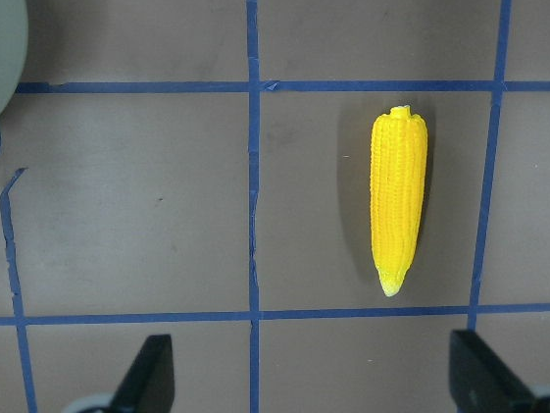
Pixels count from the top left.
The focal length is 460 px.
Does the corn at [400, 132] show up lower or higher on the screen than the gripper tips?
The corn at [400, 132] is higher in the photo.

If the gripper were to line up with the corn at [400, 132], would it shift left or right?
Pretty sure it's right.

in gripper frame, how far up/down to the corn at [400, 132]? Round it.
Shift 7 centimetres up.

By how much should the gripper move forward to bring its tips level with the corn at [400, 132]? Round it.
25 centimetres along the approach axis.

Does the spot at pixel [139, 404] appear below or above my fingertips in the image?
The spot at pixel [139, 404] appears below the fingertips in the image.

